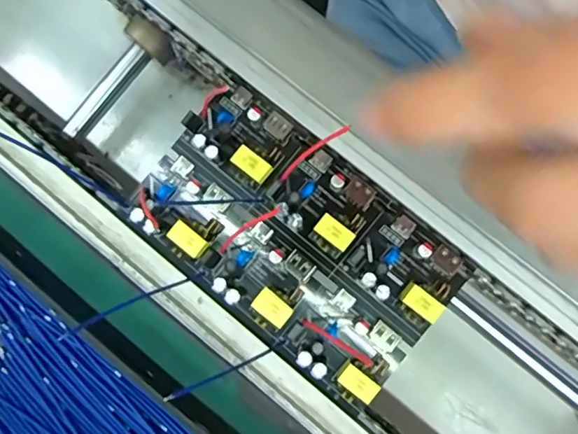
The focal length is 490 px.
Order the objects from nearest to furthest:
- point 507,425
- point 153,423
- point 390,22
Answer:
point 153,423 < point 507,425 < point 390,22

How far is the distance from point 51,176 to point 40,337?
8.0 cm

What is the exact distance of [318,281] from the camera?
242 mm

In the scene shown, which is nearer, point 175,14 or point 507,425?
point 175,14

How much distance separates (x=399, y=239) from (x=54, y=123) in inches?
9.96

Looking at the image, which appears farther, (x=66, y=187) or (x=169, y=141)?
(x=169, y=141)

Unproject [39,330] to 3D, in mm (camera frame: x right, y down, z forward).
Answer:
(-114, 51, 224)

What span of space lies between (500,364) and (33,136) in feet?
1.06

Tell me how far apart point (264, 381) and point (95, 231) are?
0.358ft

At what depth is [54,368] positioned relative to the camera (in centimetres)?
21.9

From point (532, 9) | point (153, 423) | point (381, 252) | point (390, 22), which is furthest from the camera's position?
point (390, 22)

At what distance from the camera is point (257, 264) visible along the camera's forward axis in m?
0.24

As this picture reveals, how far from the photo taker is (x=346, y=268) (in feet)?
0.79

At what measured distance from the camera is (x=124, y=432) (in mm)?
218

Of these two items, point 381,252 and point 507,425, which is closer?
point 381,252

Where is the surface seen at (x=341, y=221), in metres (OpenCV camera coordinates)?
(0.025, 0.002, 0.234)

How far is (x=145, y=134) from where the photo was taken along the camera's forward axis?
36.5 cm

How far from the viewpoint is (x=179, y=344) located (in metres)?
0.23

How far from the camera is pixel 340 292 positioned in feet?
0.78

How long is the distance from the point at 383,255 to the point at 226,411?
10.4 cm

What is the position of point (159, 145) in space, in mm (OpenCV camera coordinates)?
(-95, -52, 360)

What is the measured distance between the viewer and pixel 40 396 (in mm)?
215

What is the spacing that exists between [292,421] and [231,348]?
1.70 inches
